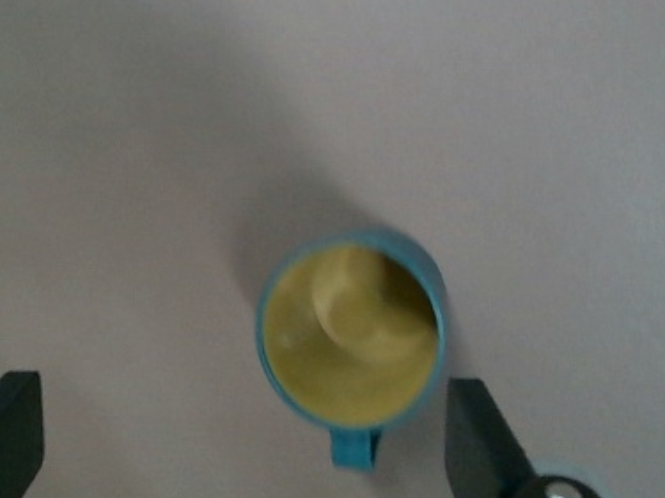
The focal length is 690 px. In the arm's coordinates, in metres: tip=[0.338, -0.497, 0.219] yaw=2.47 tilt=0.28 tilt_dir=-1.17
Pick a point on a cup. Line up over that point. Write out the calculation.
Cup: pixel (348, 316)
Spot straight below the gripper: (370, 283)
Gap right in the picture: about -0.013 m
Gap up in the picture: about -0.019 m
Picture right, in the arm's axes = (cos(yaw), sin(yaw)) = (cos(2.47), sin(2.47)) = (-0.783, 0.622)
Picture up, in the arm's axes = (-sin(yaw), cos(yaw)) = (-0.622, -0.783)
Move = gap right * picture right + gap up * picture up = -0.013 * (-0.783, 0.622) + (-0.019) * (-0.622, -0.783) = (0.022, 0.007) m
New position = tip + move = (0.338, -0.497) + (0.022, 0.007) = (0.360, -0.490) m
Distance to move = sqrt(0.022^2 + 0.007^2) = 0.023 m
Lined up to begin with (within 0.02 m)? 0.023 >= 0.02, so no
